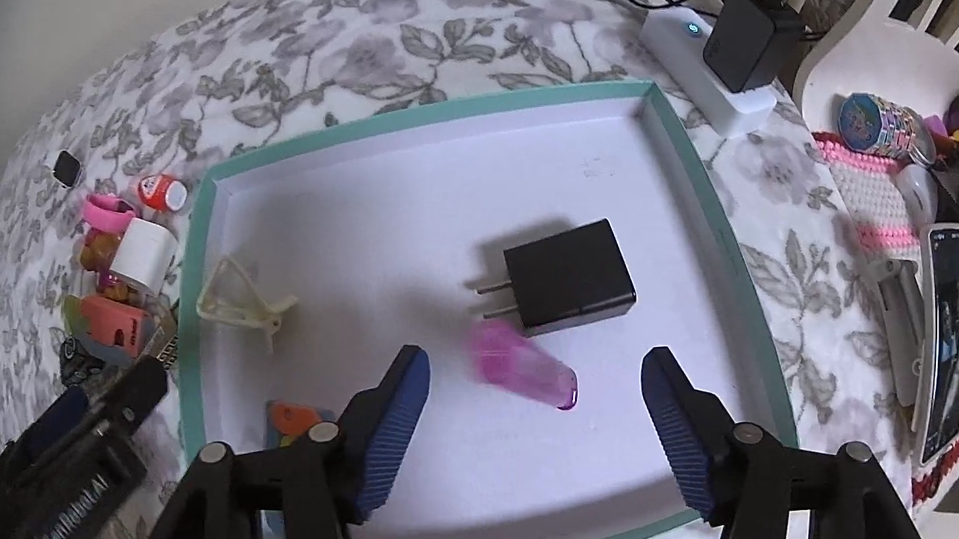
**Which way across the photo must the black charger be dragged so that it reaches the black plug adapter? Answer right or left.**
Left.

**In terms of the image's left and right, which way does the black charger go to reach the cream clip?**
Left.

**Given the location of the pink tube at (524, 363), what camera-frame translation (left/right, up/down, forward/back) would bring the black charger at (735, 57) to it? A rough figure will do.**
13 centimeters to the left, 17 centimeters down, 4 centimeters back.

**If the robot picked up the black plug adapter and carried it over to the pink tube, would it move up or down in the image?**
Down.

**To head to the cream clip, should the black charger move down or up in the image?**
Down.

